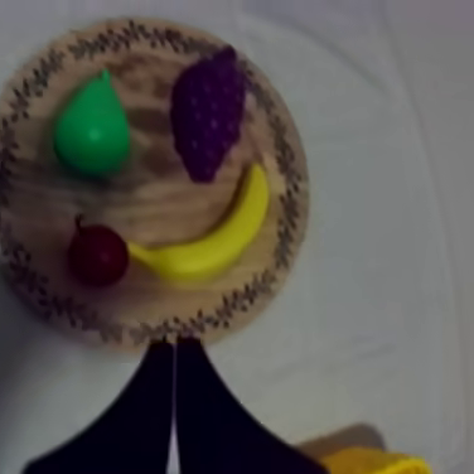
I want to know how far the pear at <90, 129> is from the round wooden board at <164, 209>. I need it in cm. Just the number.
10.4
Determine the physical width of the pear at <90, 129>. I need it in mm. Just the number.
60
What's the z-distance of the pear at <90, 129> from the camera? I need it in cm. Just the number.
36.7
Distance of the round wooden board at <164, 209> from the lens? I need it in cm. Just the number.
43.4
